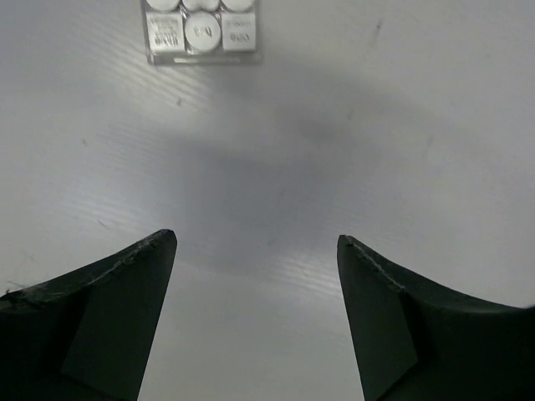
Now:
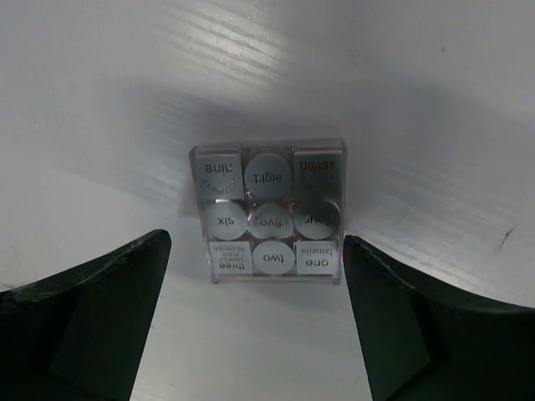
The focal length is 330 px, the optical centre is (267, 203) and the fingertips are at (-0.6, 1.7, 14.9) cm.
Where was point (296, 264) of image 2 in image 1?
[222, 39]
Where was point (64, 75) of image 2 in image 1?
out of view
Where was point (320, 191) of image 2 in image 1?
out of view
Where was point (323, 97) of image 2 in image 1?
out of view
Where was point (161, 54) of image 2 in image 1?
out of view
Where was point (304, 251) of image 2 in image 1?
[228, 25]
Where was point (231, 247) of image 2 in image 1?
[165, 19]
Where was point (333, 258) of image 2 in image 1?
[252, 33]
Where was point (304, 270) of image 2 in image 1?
[229, 45]
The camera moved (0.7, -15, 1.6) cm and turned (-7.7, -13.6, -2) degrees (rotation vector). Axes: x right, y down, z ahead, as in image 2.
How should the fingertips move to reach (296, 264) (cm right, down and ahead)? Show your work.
Same point in image 1: (222, 39)
Lens distortion: small
Corrected for the turn = (222, 39) rotated by (7.7, 13.6, 2) degrees = (307, -21)
Parallax in y = -21 - 264 = -285 px
Pixels from centre = -21 - 203 = -224 px
Depth = (focal length * move down - pixels from centre * move ahead) / parallax = (330 * (-15) - (-224) * 1.6) / (-285) = (-4950 - (-358.4)) / (-285) = -4591.6 / (-285) = 16.1 cm
Right of the camera = (x - centre x) * depth / focal length = (296 - 267) * 16.1 / 330 = 1.4 cm
Down from the camera = (y - centre y) * depth / focal length = (264 - 203) * 16.1 / 330 = 3.0 cm
From the fingertips = (right, down, depth) - fingertips = (1.4, 3.0, 16.1) - (-0.6, 1.7, 14.9) = (2.0, 1.3, 1.2) cm
Would closing now pinch that exact spot? maybe
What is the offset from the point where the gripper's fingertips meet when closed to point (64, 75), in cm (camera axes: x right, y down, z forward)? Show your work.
Same point in image 1: out of view, so can't triangulate
Depth by eye ~ 13.7 cm
Right of the camera ~ -8.6 cm
Down from the camera ~ -5.4 cm
From the fingertips = (right, down, depth) - fingertips = (-8.6, -5.4, 13.7) - (-0.6, 1.7, 14.9) = (-8.0, -7.1, -1.2) cm
Would closing now pinch that exact spot? no
